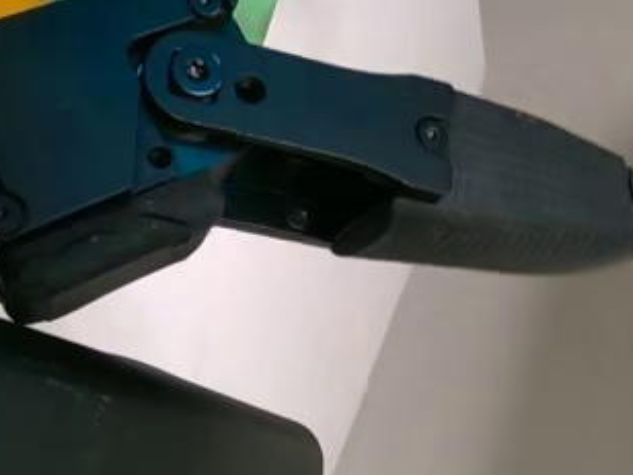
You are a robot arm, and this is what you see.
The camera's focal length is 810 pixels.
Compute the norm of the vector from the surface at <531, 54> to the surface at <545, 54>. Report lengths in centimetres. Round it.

Approx. 2 cm

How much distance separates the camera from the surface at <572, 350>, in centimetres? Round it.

Approx. 81 cm

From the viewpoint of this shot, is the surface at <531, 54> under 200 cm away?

Yep

